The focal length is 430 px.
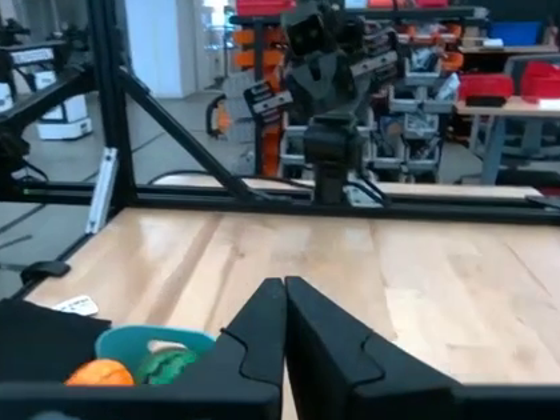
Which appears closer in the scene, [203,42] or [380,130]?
[380,130]

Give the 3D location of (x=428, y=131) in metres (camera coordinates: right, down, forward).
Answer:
(0.700, -0.372, 2.140)

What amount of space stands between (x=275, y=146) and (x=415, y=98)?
84.2 cm

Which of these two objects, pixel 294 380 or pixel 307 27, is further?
pixel 307 27

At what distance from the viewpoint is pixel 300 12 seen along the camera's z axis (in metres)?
0.50

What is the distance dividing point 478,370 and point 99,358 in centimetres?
32.7

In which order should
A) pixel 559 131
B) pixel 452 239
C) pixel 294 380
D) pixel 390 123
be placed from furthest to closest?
pixel 559 131 → pixel 390 123 → pixel 452 239 → pixel 294 380

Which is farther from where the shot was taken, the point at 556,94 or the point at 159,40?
the point at 159,40

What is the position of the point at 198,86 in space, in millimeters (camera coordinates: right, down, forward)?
(-975, -1457, 5059)

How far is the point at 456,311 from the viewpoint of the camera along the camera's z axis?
48.0 cm

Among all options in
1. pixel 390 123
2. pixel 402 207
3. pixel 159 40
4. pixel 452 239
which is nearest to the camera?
pixel 452 239

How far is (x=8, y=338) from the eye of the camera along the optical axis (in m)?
0.38

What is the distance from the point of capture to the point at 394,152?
2.28 meters

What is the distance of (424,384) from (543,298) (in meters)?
0.53

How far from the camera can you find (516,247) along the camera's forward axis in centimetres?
62.5

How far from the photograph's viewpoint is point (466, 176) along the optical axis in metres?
3.09

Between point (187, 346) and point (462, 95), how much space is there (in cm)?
220.9

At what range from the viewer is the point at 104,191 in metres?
0.67

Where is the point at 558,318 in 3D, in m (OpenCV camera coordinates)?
(0.287, 0.113, 0.473)

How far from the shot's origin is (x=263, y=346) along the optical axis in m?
0.07

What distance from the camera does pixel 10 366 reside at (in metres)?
0.35

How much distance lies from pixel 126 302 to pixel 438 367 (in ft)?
1.08

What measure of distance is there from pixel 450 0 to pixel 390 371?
2.32 metres
